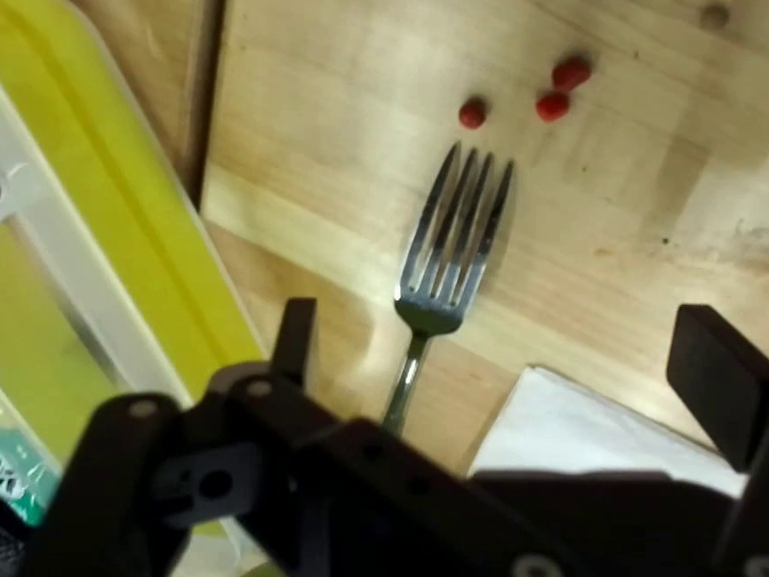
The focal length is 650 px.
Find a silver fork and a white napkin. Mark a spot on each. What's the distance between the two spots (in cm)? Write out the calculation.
Silver fork: pixel (434, 309), depth ≈ 23.0 cm
White napkin: pixel (588, 425), depth ≈ 24.3 cm
Gap across the image ≈ 7.3 cm
Depth gap = 24.3 − 23.0 = 1.3 cm
Distance = √(gap across the image² + depth gap²) = √(7.3² + 1.3²) = 7.4 cm
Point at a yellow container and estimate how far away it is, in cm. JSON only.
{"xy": [136, 234], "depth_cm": 21.4}
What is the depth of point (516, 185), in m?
0.201
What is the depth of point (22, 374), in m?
0.293
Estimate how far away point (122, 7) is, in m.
0.219
